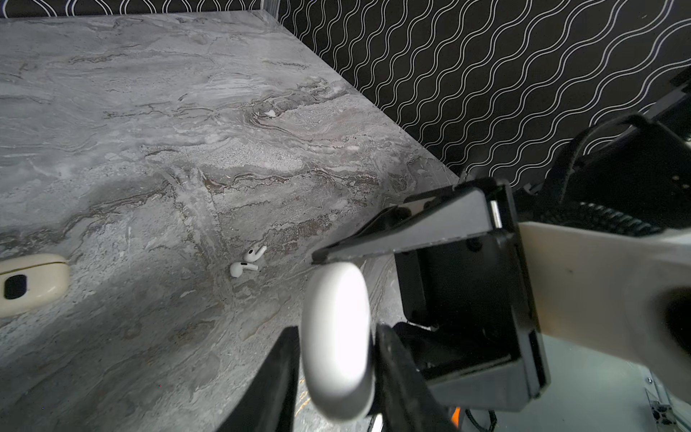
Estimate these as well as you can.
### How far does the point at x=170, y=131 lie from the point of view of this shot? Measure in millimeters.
362 mm

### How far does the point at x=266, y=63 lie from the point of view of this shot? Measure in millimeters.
558 mm

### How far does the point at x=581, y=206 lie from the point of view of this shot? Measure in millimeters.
142 mm

